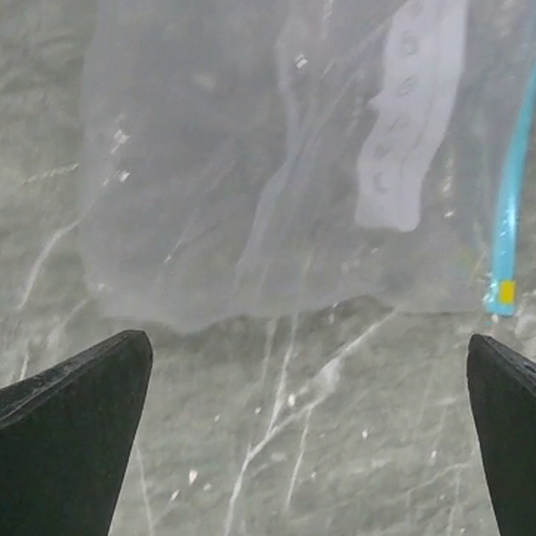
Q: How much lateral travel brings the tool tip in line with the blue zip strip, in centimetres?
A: 10.7 to the right
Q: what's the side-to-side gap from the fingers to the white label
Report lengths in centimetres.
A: 4.9 to the right
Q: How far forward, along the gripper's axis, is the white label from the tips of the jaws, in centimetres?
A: 22.7
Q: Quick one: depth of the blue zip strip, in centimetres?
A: 36.4
